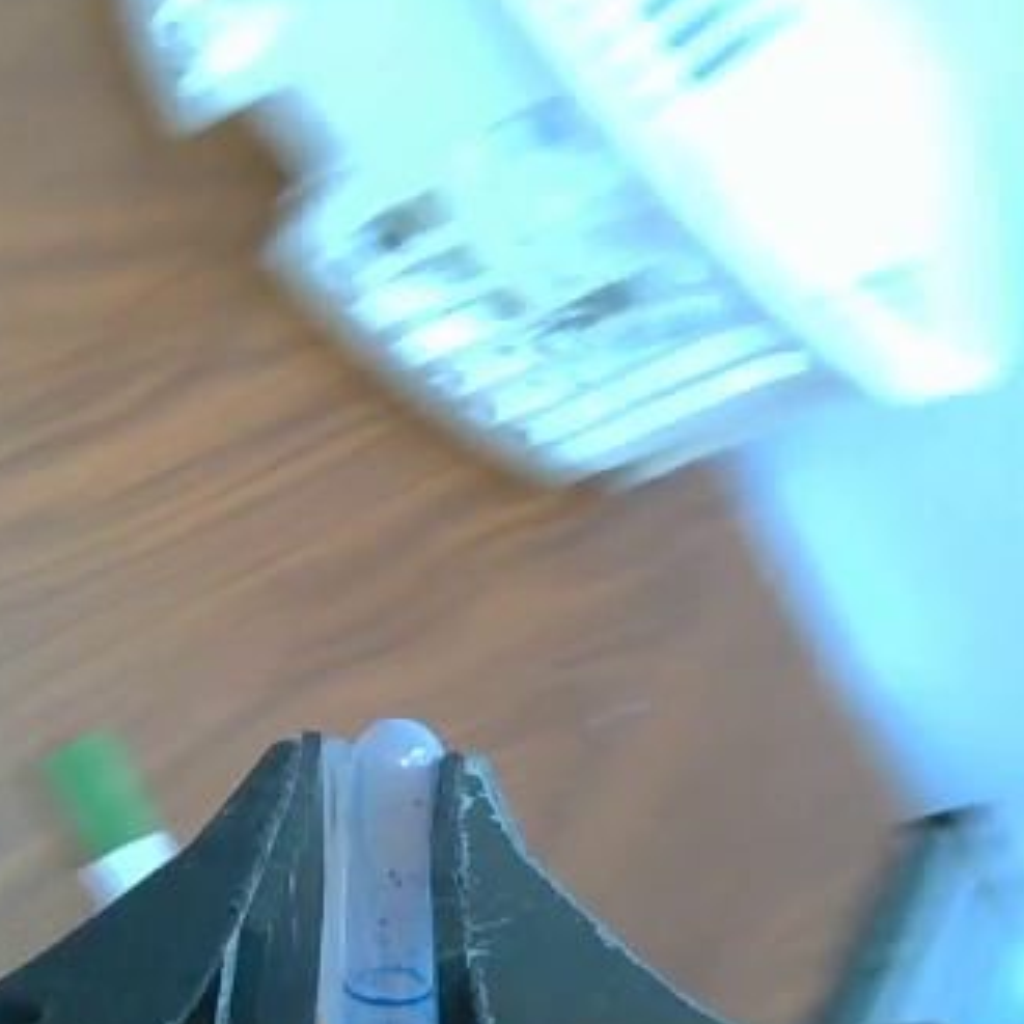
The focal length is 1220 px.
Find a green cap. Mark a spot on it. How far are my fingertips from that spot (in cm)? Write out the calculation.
Where the fingertips would meet: at (379, 780), depth ≈ 14.8 cm
Green cap: at (91, 773), depth ≈ 31.9 cm
Forward = object depth - fingertip depth = 31.9 - 14.8 = 17.1 cm
Right of the fingertips ≈ -8.5 cm
Down from the fingertips ≈ 2.6 cm
Total distance = √(forward² + right² + down²) = √(17.1² + (-8.5)² + 2.6²) = 19.3 cm
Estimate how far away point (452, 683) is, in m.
0.449
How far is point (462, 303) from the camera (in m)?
0.449
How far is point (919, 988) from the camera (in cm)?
62.6
